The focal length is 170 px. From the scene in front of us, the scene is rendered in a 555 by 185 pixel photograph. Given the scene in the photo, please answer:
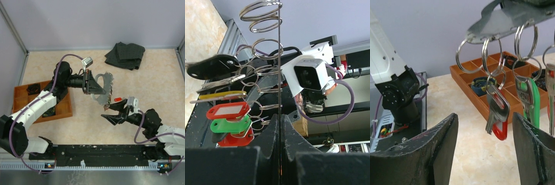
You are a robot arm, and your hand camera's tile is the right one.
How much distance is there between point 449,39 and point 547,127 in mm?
507

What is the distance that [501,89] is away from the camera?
0.484 m

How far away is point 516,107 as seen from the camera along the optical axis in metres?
0.406

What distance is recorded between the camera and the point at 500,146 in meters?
0.373

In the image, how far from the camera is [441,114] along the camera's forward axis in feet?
1.669

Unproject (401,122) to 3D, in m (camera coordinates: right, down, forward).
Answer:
(-0.159, 0.079, 0.471)

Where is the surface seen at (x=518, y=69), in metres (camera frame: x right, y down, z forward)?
(0.198, -0.081, 0.569)

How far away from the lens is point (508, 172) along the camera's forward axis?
12.53 inches

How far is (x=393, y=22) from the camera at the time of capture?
0.642 m

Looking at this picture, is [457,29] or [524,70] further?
[457,29]

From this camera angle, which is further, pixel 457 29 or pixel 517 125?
pixel 457 29

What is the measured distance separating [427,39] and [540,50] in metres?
0.524

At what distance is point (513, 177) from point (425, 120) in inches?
11.28

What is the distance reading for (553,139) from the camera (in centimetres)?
8.4

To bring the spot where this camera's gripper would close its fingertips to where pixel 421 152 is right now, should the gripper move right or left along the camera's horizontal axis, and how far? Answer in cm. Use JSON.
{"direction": "left", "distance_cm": 3.7}

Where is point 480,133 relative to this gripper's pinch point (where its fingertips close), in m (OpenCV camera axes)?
(0.024, 0.082, 0.271)

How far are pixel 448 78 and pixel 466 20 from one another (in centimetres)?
23.9

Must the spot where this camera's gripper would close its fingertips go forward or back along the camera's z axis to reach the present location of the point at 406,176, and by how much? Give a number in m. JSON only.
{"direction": "back", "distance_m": 0.090}

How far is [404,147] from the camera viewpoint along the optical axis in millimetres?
81

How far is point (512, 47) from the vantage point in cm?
74.2

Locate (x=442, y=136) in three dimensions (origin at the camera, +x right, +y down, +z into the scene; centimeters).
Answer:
(-1.1, 2.5, 9.8)

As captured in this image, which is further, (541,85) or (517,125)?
(541,85)

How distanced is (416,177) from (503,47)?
0.742 m

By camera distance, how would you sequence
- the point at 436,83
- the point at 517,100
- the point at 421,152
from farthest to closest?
1. the point at 436,83
2. the point at 517,100
3. the point at 421,152

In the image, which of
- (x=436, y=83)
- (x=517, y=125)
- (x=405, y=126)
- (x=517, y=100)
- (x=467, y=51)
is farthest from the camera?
(x=467, y=51)

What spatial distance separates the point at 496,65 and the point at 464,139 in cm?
33.2

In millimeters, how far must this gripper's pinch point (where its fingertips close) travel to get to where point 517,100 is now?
304
